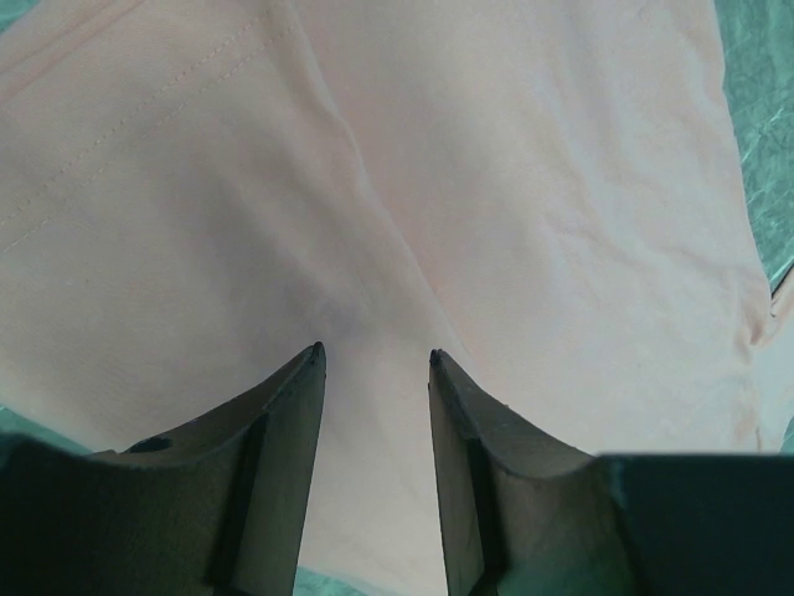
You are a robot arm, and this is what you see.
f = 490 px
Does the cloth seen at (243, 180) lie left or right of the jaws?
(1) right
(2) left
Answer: 2
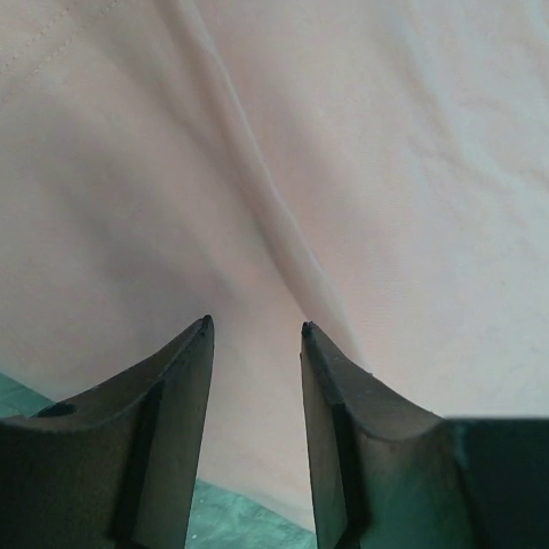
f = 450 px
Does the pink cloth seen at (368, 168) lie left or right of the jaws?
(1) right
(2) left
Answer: 1
